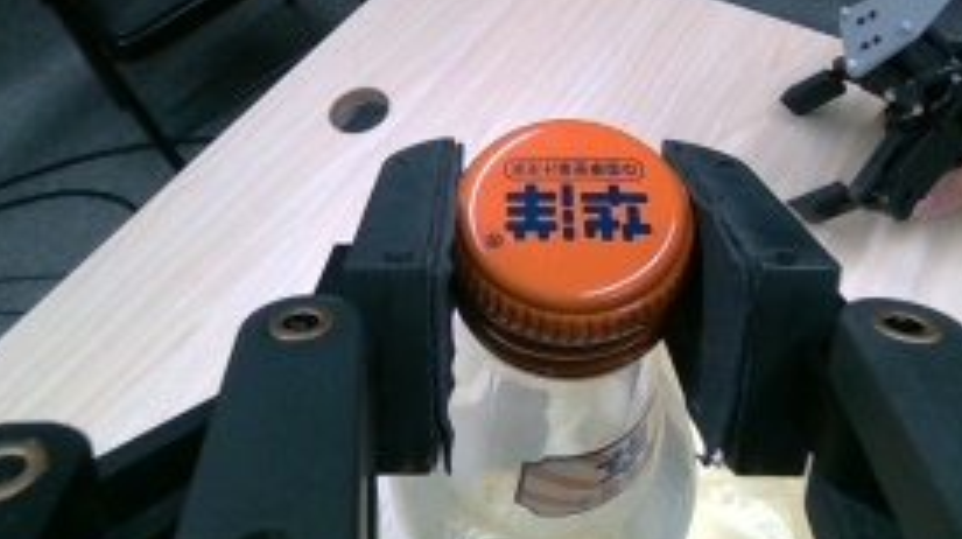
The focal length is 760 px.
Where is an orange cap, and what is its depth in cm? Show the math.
Location: (575, 211)
Endpoints: (573, 120), (573, 376)
Span in pixels = 376 - 120 = 256 px
Physical span: about 3.3 cm
Distance from the camera = focal length * physical span / span in pixels = 760 * 3.3 / 256 = 9.8 cm
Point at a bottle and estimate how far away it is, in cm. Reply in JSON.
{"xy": [592, 439], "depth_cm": 9.8}
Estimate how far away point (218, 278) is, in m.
0.53
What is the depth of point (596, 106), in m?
0.58
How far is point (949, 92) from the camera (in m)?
0.42
